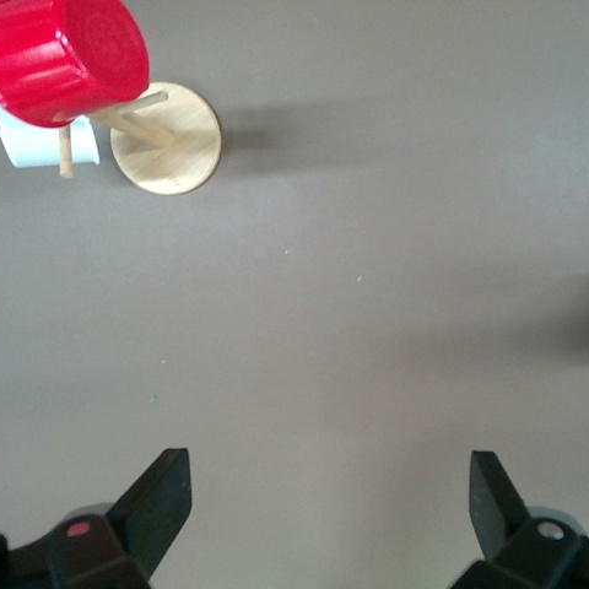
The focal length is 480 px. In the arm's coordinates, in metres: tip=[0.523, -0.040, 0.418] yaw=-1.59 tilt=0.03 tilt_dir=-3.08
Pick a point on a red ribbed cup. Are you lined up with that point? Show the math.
Red ribbed cup: pixel (55, 55)
Spot straight below the gripper: (351, 310)
Error right in the picture ≈ -0.159 m
Error up in the picture ≈ 0.190 m
Picture right, in the arm's axes = (cos(yaw), sin(yaw)) = (cos(-1.59), sin(-1.59)) = (-0.019, -1.000)
Picture up, in the arm's axes = (-sin(yaw), cos(yaw)) = (1.000, -0.019)
Move = error right × picture right + error up × picture up = -0.159 × (-0.019, -1.000) + 0.190 × (1.000, -0.019) = (0.193, 0.155) m
Target = tip + move = (0.523, -0.040) + (0.193, 0.155) = (0.716, 0.115) m
Length of the move = √(0.193² + 0.155²) = 0.248 m
Lined up (within 0.02 m)? 0.248 ≥ 0.02, so no
